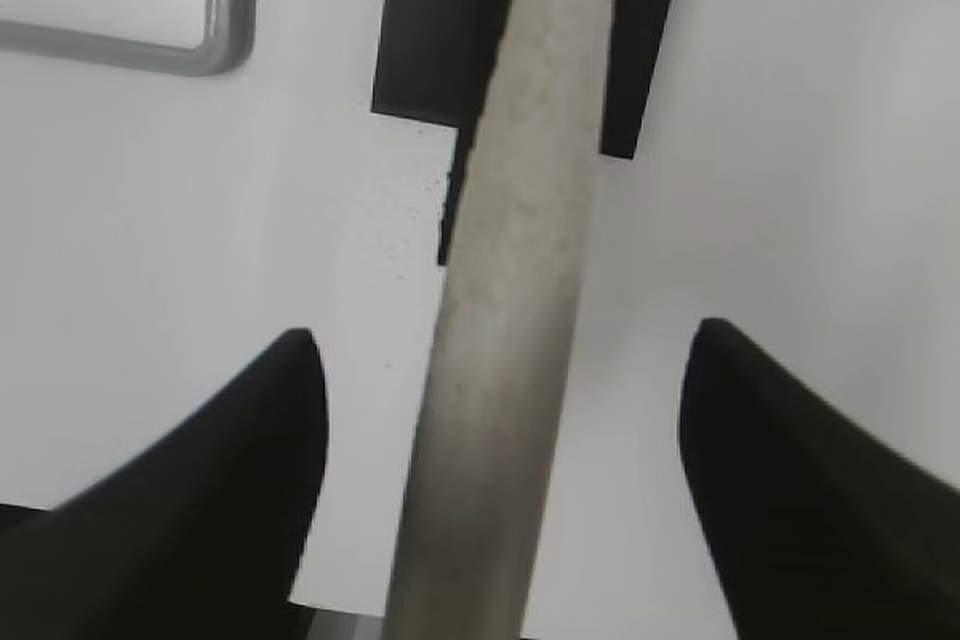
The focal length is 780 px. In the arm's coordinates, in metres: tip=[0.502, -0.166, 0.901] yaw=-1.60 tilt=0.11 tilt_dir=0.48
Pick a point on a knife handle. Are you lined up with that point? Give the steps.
Knife handle: pixel (512, 272)
Where the gripper would land: (507, 391)
Gap right in the image ≈ 0.001 m
Gap up in the image ≈ 0.030 m
Image right, in the arm's axes = (cos(yaw), sin(yaw)) = (cos(-1.60), sin(-1.60)) = (-0.029, -1.000)
Image up, in the arm's axes = (-sin(yaw), cos(yaw)) = (1.000, -0.029)
Move = gap right * image right + gap up * image up = 0.001 * (-0.029, -1.000) + 0.030 * (1.000, -0.029) = (0.030, -0.002) m
New position = tip + move = (0.502, -0.166) + (0.030, -0.002) = (0.532, -0.168) m
Distance to move = sqrt(0.030^2 + (-0.002)^2) = 0.030 m
Lined up (within 0.02 m)? 0.030 >= 0.02, so no
